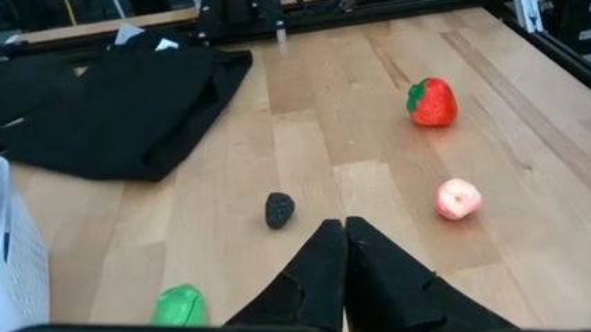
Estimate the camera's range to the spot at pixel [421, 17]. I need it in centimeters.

That's 63.7 centimeters.

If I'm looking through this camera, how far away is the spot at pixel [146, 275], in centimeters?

Depth: 32.4 centimeters.

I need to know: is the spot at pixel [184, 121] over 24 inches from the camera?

No.

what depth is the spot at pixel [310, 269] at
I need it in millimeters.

The depth is 77 millimeters.

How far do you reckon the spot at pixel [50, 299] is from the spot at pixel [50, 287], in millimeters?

Around 11 millimeters.

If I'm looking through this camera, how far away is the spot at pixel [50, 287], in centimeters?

32.4 centimeters, roughly.

